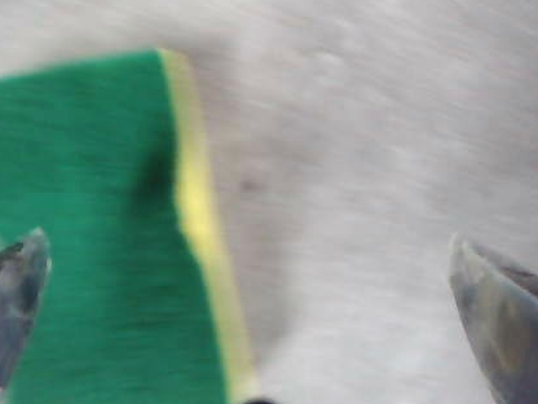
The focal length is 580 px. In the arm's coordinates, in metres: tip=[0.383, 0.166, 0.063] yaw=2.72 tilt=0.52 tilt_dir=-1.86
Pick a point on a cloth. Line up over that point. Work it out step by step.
Cloth: at (98, 244)
Where the gripper would land: (260, 244)
Gap right in the picture ≈ -0.048 m
Gap up in the picture ≈ -0.001 m
Picture right, in the arm's axes = (cos(yaw), sin(yaw)) = (cos(2.72), sin(2.72)) = (-0.912, 0.409)
Picture up, in the arm's axes = (-sin(yaw), cos(yaw)) = (-0.409, -0.912)
Move = gap right × picture right + gap up × picture up = -0.048 × (-0.912, 0.409) + (-0.001) × (-0.409, -0.912) = (0.044, -0.019) m
Target = tip + move = (0.383, 0.166) + (0.044, -0.019) = (0.427, 0.147) m
Distance to move = √(0.044² + (-0.019)²) = 0.048 m
Lined up before the move (within 0.02 m)? 0.048 ≥ 0.02, so no
